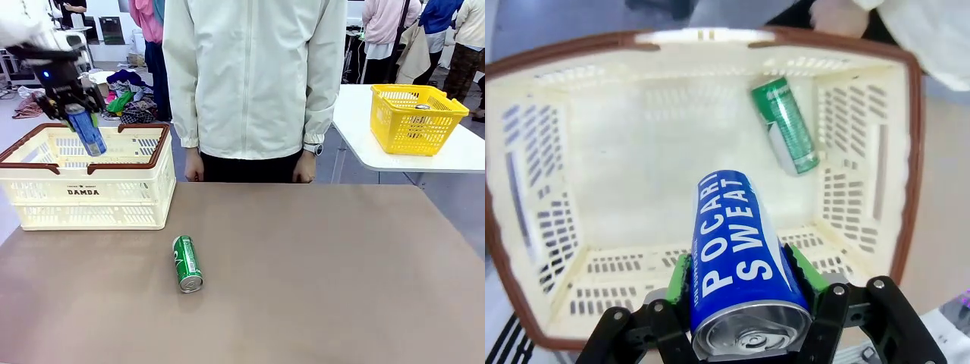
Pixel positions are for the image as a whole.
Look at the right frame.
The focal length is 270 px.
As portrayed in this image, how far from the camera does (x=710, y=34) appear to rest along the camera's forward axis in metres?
0.165

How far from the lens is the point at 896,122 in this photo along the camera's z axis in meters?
0.226

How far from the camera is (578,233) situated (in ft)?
1.164

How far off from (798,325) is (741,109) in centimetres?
31.8

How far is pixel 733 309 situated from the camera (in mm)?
90

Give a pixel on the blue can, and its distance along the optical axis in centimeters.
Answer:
(738, 243), 12.1 centimeters

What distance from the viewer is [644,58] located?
0.199 m

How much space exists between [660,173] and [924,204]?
525 millimetres

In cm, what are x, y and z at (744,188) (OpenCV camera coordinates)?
(1.1, 0.2, 17.6)

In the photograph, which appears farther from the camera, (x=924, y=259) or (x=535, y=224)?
(x=924, y=259)

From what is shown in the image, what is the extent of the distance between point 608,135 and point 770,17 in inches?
11.41

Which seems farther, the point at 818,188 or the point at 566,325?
the point at 818,188

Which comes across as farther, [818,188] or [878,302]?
[818,188]

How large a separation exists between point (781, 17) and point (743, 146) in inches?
8.02

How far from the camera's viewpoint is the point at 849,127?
12.34 inches

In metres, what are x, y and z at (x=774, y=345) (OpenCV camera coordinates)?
(0.019, 0.065, 0.099)

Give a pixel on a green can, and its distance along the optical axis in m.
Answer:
[785,125], 0.338 m

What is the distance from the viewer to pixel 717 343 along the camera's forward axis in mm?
95

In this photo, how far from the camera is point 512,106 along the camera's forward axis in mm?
193
